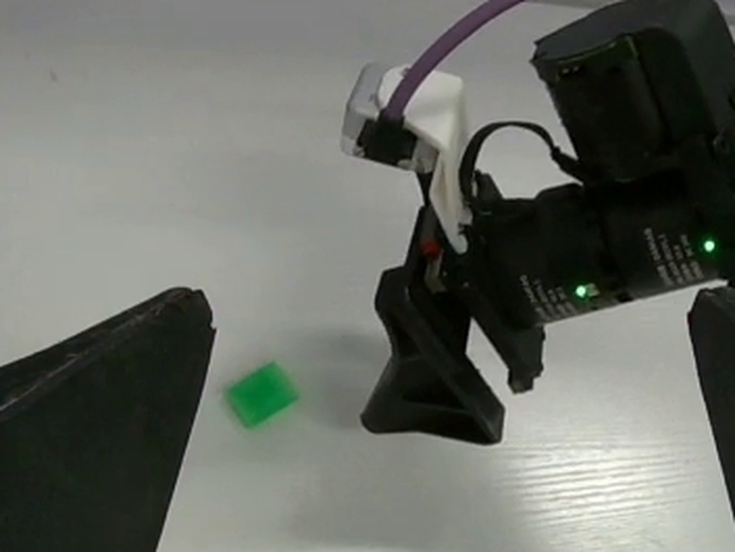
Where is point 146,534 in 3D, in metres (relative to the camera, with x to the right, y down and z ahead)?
(-0.033, 0.039, 0.133)

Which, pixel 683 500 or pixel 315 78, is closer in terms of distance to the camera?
pixel 683 500

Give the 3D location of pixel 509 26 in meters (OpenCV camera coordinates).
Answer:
(0.121, -0.214, 0.677)

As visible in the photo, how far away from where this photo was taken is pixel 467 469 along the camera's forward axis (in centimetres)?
45.8

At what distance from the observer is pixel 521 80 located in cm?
64.2

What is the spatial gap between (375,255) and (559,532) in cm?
20.0

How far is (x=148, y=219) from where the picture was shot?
1.687 ft

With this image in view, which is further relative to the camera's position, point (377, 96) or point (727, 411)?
point (377, 96)

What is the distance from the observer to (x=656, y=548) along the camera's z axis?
0.448 metres

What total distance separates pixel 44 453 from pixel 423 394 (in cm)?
28.5

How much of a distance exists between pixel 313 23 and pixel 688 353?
14.70 inches

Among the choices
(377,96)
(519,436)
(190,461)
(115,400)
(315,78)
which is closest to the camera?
(115,400)

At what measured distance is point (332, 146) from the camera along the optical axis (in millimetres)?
569

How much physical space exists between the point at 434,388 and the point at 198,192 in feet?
0.761

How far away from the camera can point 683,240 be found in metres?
0.295

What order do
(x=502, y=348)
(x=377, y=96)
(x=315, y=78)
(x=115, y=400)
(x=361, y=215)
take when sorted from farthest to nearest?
(x=315, y=78) > (x=361, y=215) > (x=502, y=348) > (x=377, y=96) > (x=115, y=400)

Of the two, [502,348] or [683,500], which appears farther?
[683,500]

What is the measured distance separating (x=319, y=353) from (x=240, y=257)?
0.079 m

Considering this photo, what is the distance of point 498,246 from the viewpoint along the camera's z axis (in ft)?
1.126

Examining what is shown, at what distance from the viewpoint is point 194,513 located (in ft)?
1.396

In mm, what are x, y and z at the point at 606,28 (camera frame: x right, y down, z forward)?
(87, -90, 282)

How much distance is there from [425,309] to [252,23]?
37.2cm

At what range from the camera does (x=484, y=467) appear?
46.0cm
